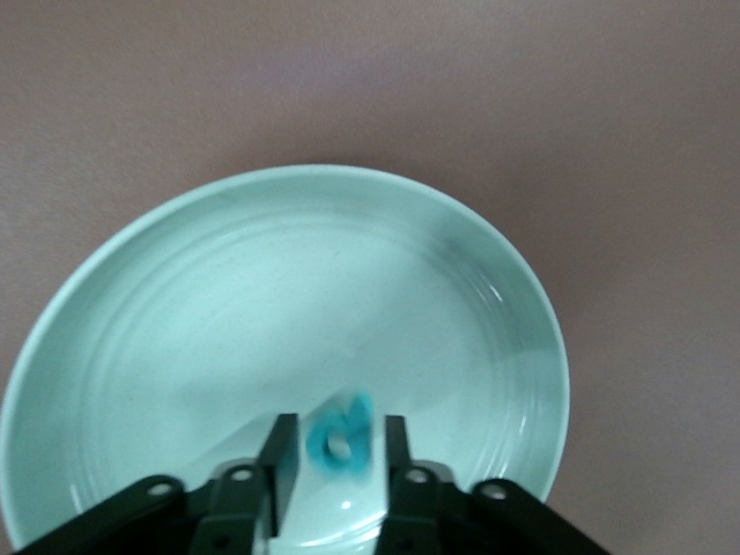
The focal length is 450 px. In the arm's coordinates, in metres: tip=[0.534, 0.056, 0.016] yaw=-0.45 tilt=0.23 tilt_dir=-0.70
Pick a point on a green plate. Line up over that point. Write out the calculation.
Green plate: pixel (290, 300)
Spot straight below the gripper: (339, 431)
Offset right in the picture: about -0.016 m
Offset up in the picture: about 0.051 m
Picture right, in the arm's axes = (cos(yaw), sin(yaw)) = (cos(-0.45), sin(-0.45)) = (0.900, -0.435)
Picture up, in the arm's axes = (-sin(yaw), cos(yaw)) = (0.435, 0.900)
Move = offset right * picture right + offset up * picture up = -0.016 * (0.900, -0.435) + 0.051 * (0.435, 0.900) = (0.008, 0.053) m
New position = tip + move = (0.534, 0.056) + (0.008, 0.053) = (0.542, 0.109) m
Length of the move = sqrt(0.008^2 + 0.053^2) = 0.054 m
Lined up before the move (within 0.02 m)? 0.054 >= 0.02, so no
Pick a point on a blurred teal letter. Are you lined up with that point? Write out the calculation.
Blurred teal letter: pixel (340, 439)
Spot straight below the gripper: (339, 431)
Offset right in the picture: about 0.000 m
Offset up in the picture: about -0.003 m
Picture right, in the arm's axes = (cos(yaw), sin(yaw)) = (cos(-0.45), sin(-0.45)) = (0.900, -0.435)
Picture up, in the arm's axes = (-sin(yaw), cos(yaw)) = (0.435, 0.900)
Move = offset right * picture right + offset up * picture up = 0.000 * (0.900, -0.435) + (-0.003) * (0.435, 0.900) = (-0.001, -0.003) m
New position = tip + move = (0.534, 0.056) + (-0.001, -0.003) = (0.533, 0.053) m
Length of the move = sqrt((-0.001)^2 + (-0.003)^2) = 0.003 m
Lined up (within 0.02 m)? 0.003 < 0.02, so yes
